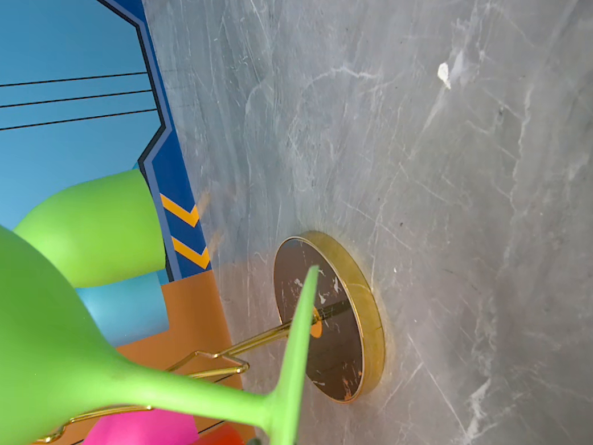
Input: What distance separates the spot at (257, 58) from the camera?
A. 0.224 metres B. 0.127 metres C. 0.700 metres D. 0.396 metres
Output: D
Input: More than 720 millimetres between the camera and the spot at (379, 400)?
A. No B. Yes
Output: A
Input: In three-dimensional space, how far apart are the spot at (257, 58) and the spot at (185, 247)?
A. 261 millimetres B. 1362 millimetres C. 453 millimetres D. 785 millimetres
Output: C
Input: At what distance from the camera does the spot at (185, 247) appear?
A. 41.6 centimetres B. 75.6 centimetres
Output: B
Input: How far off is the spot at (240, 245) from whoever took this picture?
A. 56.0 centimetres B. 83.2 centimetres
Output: A
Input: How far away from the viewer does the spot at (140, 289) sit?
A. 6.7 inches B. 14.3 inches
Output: B
